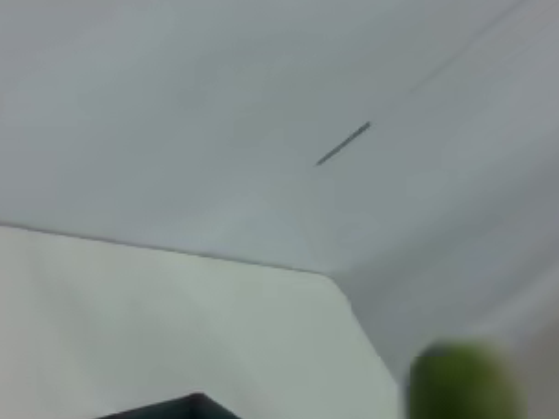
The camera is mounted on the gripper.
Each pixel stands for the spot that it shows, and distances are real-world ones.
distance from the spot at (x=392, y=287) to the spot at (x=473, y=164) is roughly 0.21m
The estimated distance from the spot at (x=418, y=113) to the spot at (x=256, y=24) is 0.21m.
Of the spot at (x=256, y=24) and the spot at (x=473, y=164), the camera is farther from the spot at (x=473, y=164).
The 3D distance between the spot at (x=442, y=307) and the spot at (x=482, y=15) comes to 0.58m.
